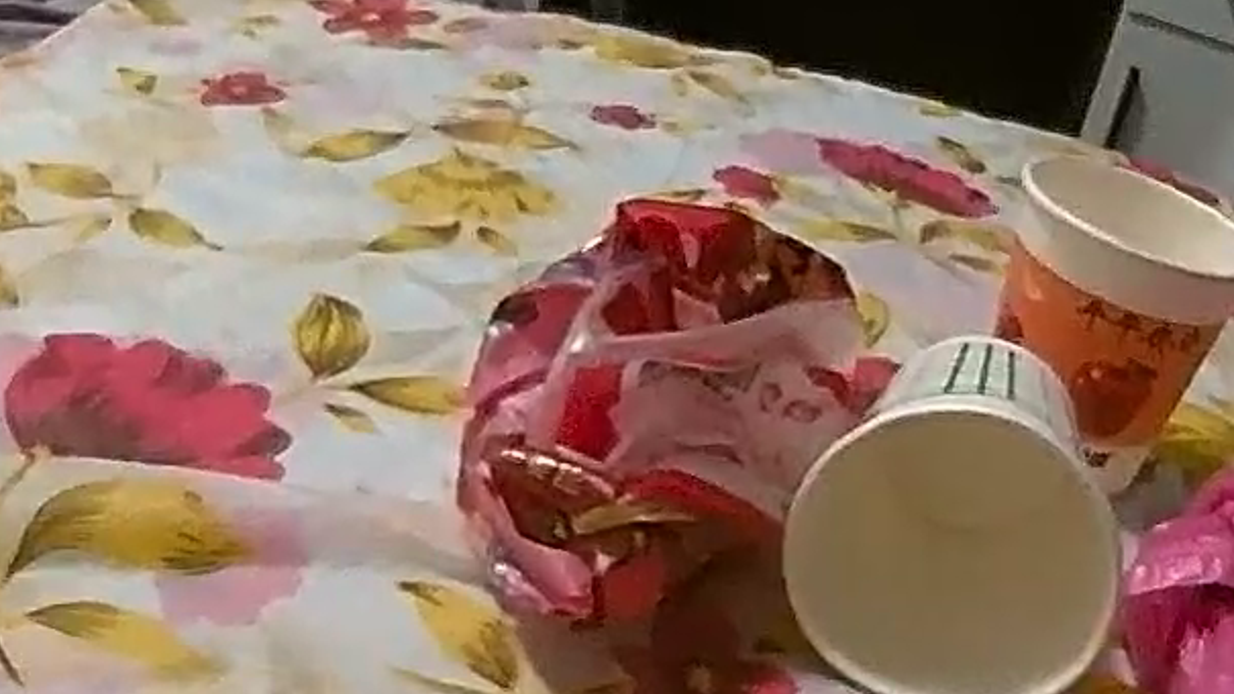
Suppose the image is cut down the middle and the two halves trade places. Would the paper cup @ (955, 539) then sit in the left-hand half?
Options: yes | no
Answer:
yes
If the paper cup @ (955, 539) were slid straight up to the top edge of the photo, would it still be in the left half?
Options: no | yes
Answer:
no
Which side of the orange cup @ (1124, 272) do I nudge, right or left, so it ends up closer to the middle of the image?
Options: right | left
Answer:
right
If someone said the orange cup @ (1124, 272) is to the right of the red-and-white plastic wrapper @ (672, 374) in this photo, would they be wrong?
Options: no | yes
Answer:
no
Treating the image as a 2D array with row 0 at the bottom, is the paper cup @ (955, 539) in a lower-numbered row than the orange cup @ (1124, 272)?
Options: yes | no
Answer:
yes
